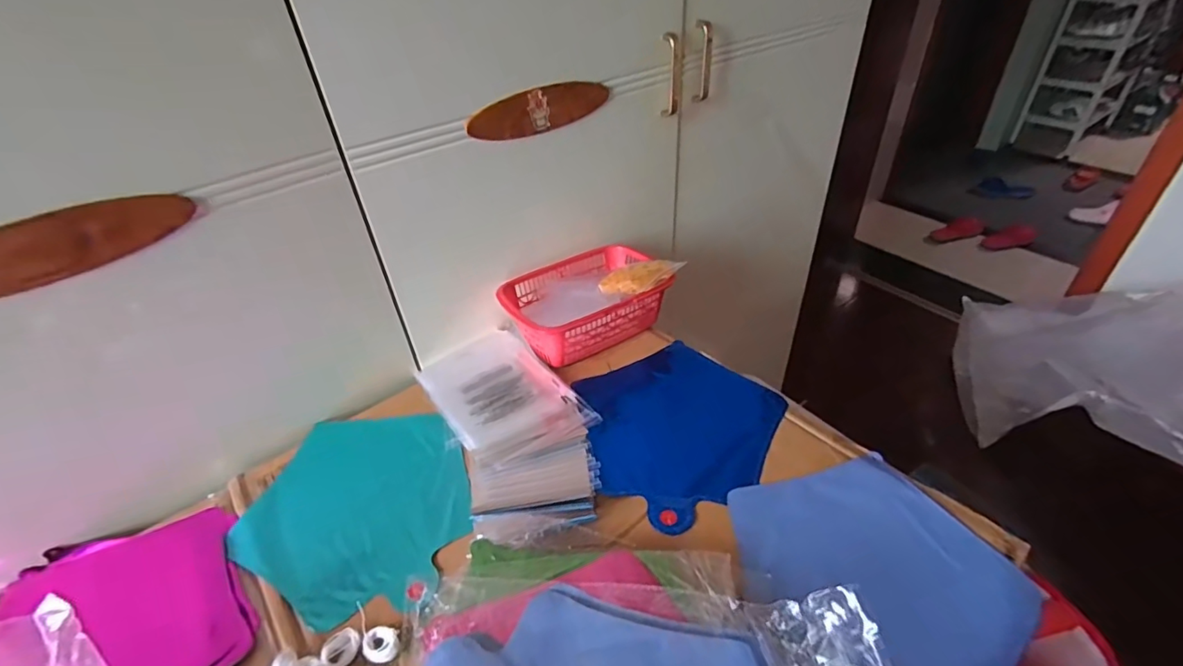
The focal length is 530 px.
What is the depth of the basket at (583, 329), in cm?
70.4
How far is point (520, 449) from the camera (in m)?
0.575
